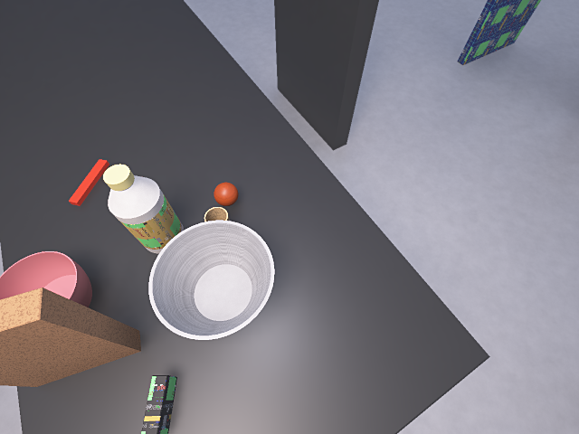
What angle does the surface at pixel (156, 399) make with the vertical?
90°.
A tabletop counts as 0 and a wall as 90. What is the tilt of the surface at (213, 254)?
65°.
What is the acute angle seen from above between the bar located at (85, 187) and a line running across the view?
77°.
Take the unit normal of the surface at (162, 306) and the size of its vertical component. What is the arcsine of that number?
21°.
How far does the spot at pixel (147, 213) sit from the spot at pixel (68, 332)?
0.16 metres.
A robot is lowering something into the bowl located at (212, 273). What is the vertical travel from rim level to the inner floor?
0.07 metres.
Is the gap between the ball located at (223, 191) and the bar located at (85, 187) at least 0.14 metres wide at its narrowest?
Yep.
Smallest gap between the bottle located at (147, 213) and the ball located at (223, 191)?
0.06 metres.
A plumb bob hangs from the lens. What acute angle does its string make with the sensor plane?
59°.
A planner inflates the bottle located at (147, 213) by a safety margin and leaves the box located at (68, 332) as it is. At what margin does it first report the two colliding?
0.11 metres.
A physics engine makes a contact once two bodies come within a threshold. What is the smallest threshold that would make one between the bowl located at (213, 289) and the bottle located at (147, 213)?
0.03 metres.
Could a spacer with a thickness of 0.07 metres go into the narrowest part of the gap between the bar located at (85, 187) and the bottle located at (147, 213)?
Yep.
